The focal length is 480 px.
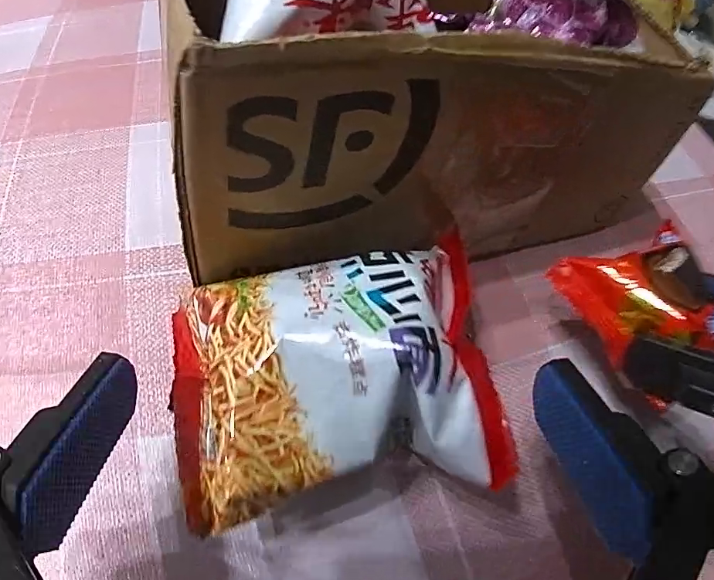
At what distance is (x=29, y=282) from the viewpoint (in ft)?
0.55

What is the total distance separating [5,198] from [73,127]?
0.192ft

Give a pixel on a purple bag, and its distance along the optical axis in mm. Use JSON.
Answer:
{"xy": [560, 4], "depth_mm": 155}

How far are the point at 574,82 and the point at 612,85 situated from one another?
2.1cm

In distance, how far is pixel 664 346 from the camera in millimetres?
145

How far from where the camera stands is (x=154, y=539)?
0.13 m

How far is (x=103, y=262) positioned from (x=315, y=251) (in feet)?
0.30

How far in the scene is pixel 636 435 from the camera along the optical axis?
77 millimetres

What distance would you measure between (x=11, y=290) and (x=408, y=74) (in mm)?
175

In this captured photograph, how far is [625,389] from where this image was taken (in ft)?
0.63

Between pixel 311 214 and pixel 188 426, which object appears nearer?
pixel 188 426

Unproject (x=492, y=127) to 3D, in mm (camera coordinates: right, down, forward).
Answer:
(42, -49, 137)

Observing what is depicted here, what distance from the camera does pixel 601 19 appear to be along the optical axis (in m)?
0.15

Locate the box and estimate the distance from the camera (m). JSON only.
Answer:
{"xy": [317, 170], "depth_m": 0.129}

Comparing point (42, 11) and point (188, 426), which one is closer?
point (188, 426)

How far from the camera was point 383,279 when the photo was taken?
0.464 feet

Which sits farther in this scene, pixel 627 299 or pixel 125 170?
pixel 125 170

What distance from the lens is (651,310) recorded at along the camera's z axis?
0.16 meters

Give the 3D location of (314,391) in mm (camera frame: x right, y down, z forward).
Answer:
(-11, 27, 126)
